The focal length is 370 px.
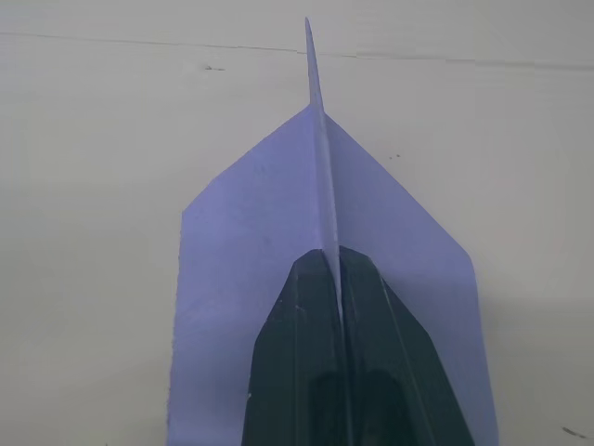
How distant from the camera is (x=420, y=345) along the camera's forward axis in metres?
0.07

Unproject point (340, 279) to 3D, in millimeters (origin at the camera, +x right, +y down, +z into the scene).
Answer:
(9, 12, 76)

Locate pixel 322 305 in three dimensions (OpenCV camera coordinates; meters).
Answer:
(0.005, 0.017, 0.071)

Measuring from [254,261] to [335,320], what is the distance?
0.05 metres

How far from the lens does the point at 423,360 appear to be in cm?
6.3

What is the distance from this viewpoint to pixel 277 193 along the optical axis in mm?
121

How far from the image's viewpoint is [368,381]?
0.201ft

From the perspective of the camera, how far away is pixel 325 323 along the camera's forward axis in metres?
0.07

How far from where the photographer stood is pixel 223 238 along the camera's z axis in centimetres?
12.1

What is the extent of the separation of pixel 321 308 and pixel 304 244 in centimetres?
3.3

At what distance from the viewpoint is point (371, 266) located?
0.262 feet

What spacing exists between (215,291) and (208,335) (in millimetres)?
13

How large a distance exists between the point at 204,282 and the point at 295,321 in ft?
0.18

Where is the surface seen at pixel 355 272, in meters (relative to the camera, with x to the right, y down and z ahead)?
(0.012, 0.011, 0.077)

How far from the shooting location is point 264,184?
5.00 inches

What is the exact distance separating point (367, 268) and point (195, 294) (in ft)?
0.20

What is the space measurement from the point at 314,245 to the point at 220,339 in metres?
0.04

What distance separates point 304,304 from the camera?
0.07 metres
